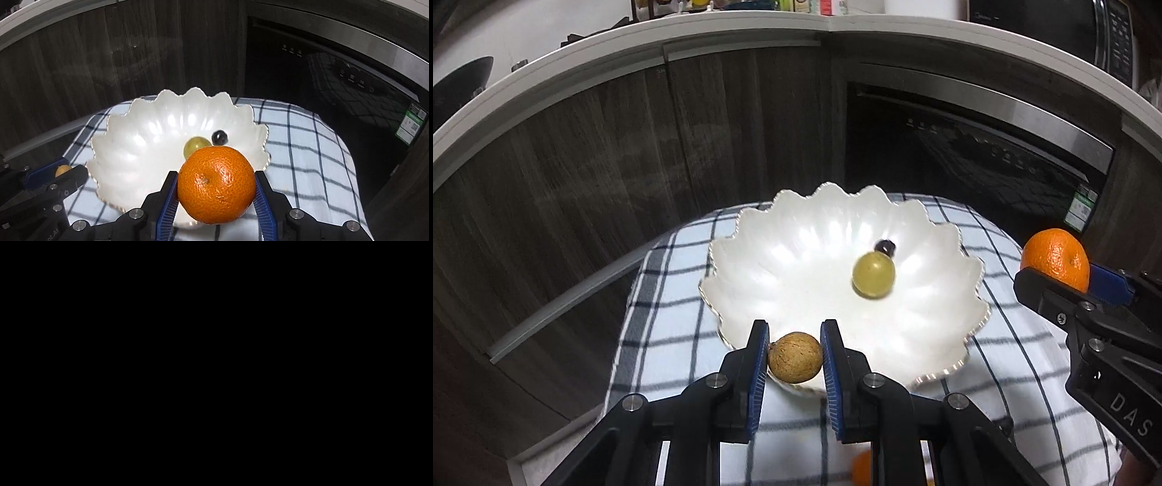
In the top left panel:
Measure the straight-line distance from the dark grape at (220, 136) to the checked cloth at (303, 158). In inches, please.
approximately 6.1 inches
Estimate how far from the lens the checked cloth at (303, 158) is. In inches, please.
approximately 12.9 inches
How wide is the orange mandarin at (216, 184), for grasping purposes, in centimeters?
approximately 4.1 centimeters
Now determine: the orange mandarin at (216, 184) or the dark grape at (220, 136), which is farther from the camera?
the dark grape
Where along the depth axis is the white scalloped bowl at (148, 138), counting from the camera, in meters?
approximately 0.372 meters
